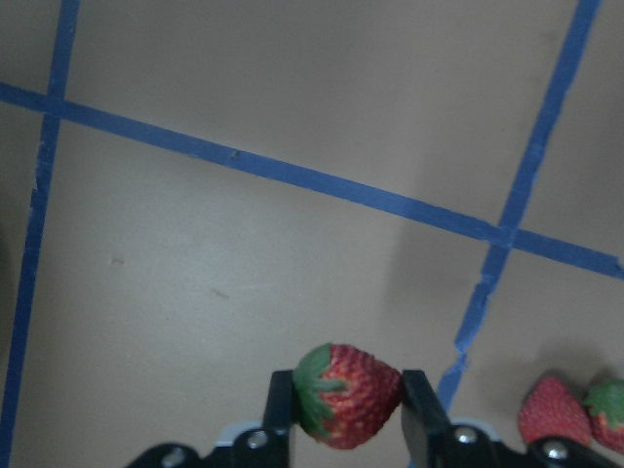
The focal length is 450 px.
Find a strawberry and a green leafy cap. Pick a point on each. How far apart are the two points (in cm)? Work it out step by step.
Strawberry: at (349, 392), depth ≈ 13.2 cm
Green leafy cap: at (605, 399), depth ≈ 20.6 cm
Gap in the image plane ≈ 12.7 cm
Depth gap = 20.6 − 13.2 = 7.4 cm
Total distance = √(gap in the image plane² + depth gap²) = √(12.7² + 7.4²) = 14.7 cm
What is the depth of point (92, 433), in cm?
26.9
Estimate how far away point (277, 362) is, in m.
0.245
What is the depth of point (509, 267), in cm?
22.0
